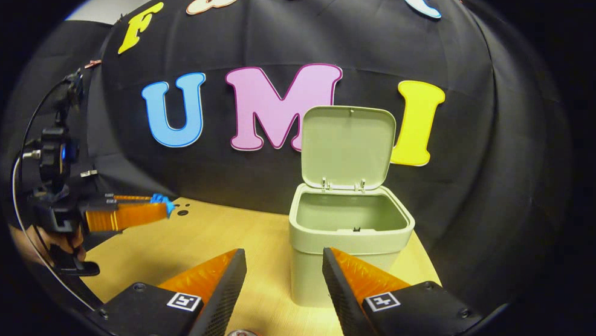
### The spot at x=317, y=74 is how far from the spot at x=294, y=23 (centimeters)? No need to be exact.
21 centimeters

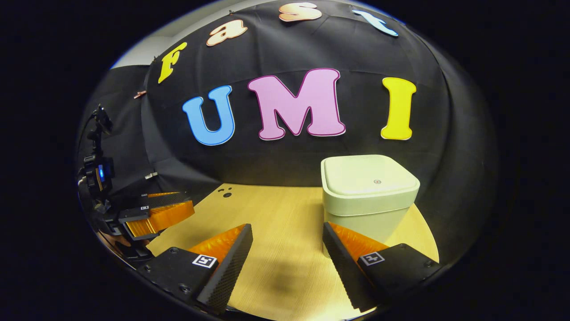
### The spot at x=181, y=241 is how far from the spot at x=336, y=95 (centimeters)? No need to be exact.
88 centimeters

